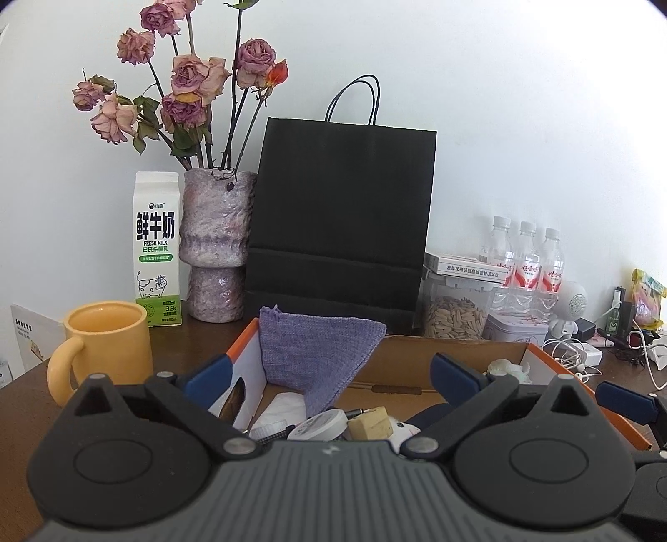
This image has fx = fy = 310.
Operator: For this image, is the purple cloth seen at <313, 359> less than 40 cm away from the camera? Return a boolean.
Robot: true
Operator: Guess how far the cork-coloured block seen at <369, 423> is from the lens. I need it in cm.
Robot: ~17 cm
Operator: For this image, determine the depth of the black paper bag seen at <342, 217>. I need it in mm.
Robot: ~433 mm
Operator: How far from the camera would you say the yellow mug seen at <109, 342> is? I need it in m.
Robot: ~0.22 m
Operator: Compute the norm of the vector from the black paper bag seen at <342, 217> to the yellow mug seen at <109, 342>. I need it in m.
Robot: ~0.33 m
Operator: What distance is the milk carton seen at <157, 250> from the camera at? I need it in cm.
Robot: ~40 cm
